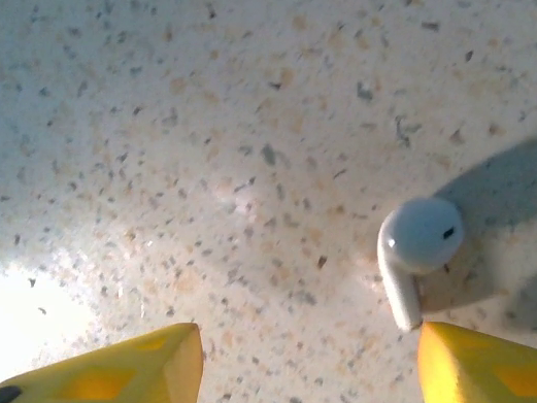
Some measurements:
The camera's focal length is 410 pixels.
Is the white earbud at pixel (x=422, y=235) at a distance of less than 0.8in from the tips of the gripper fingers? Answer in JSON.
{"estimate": false}

